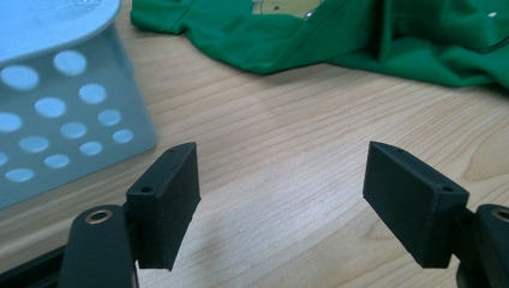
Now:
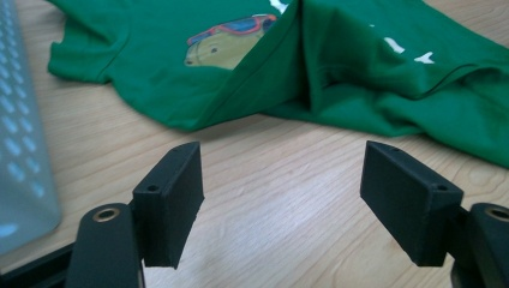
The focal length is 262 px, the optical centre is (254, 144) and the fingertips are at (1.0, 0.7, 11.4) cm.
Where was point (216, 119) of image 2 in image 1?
[290, 62]
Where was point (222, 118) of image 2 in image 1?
[295, 62]
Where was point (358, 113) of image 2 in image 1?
[424, 63]
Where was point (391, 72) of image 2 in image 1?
[462, 22]
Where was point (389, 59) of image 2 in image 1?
[462, 7]
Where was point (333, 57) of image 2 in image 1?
[405, 4]
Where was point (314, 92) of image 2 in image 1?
[384, 39]
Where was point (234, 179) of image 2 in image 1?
[307, 117]
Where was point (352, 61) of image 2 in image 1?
[423, 9]
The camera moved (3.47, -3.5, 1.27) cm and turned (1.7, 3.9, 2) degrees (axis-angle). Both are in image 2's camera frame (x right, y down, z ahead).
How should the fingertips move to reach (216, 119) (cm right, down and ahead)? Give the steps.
In image 1: (290, 62)
Lens distortion: small
Without the rotation = (290, 62) rotated by (-1.7, -3.9, -2) degrees = (269, 70)
Shift in x = 269 - 216 = 53 px
Pixels from centre = 269 - 254 = 15 px
Depth = (focal length × move right - pixels from centre × move ahead) / shift = (262 × 3.47 - 15 × 1.27) / 53 = (909.14 - 19.05) / 53 = 890.09 / 53 = 16.8 cm
Right of the camera = (x - centre x) × depth / focal length = (216 - 254) × 16.8 / 262 = -2.4 cm
Down from the camera = (y - centre y) × depth / focal length = (119 - 144) × 16.8 / 262 = -1.6 cm
Offset = (right, down, depth) - fingertips = (-2.4, -1.6, 16.8) - (1.0, 0.7, 11.4) = (-3.4, -2.3, 5.4) cm
Between the fingers? no
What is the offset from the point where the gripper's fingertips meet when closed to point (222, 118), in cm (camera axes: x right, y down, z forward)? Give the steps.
In image 1: (295, 62)
Lens distortion: small
Without the rotation = (295, 62) rotated by (-1.7, -3.9, -2) degrees = (274, 70)
Shift in x = 274 - 222 = 52 px
Pixels from centre = 274 - 254 = 20 px
Depth = (focal length × move right - pixels from centre × move ahead) / shift = (262 × 3.47 - 20 × 1.27) / 52 = (909.14 - 25.4) / 52 = 883.74 / 52 = 17.0 cm
Right of the camera = (x - centre x) × depth / focal length = (222 - 254) × 17.0 / 262 = -2.1 cm
Down from the camera = (y - centre y) × depth / focal length = (118 - 144) × 17.0 / 262 = -1.7 cm
Offset = (right, down, depth) - fingertips = (-2.1, -1.7, 17.0) - (1.0, 0.7, 11.4) = (-3.1, -2.4, 5.6) cm
Between the fingers? no
